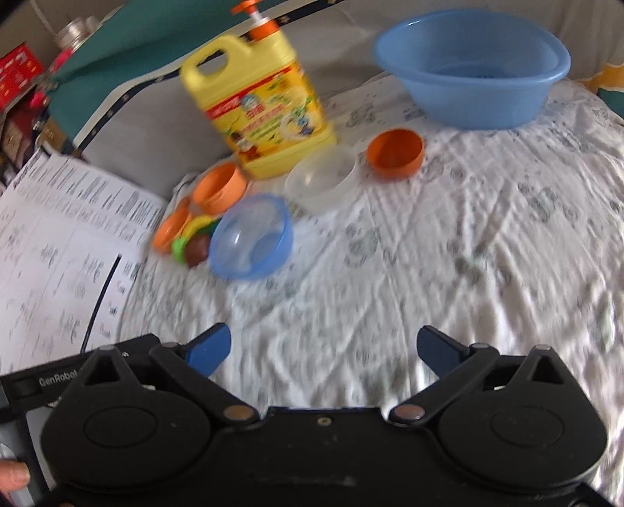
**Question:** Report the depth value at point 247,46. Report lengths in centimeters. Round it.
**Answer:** 29 cm

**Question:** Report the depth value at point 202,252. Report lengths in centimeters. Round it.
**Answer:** 39 cm

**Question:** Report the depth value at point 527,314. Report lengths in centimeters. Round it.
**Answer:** 18 cm

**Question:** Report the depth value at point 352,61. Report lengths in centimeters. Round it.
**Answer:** 41 cm

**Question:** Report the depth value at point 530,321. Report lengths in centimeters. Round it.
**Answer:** 18 cm

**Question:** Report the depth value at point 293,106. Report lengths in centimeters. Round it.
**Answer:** 34 cm

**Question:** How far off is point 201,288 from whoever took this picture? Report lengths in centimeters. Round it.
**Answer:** 36 cm

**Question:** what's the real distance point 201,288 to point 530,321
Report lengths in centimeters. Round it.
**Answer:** 37 cm

